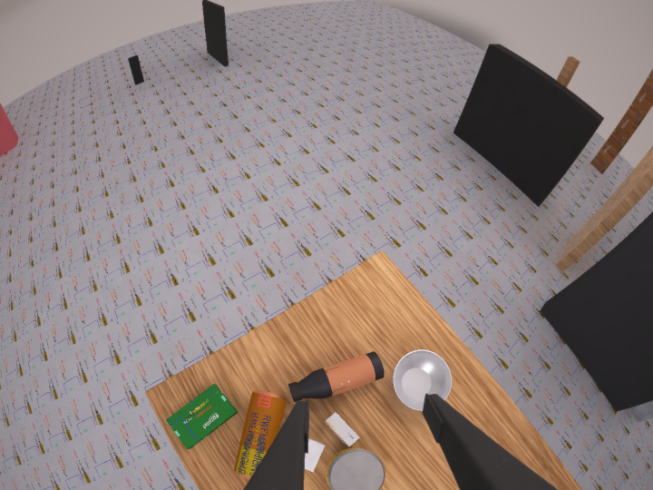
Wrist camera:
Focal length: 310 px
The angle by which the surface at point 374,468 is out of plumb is 90 degrees.
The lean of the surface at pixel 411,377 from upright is 90 degrees.
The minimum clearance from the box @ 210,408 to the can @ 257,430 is 19 millimetres.
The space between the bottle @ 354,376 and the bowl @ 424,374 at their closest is 14 millimetres.
